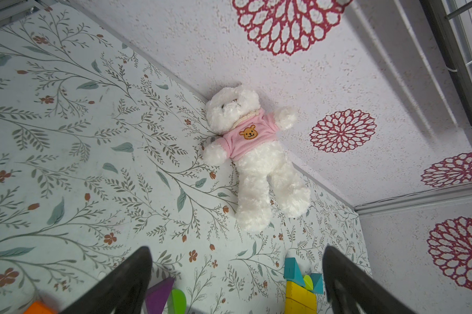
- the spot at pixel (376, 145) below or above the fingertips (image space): above
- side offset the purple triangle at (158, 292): 33 millimetres to the left
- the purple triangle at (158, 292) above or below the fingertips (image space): below
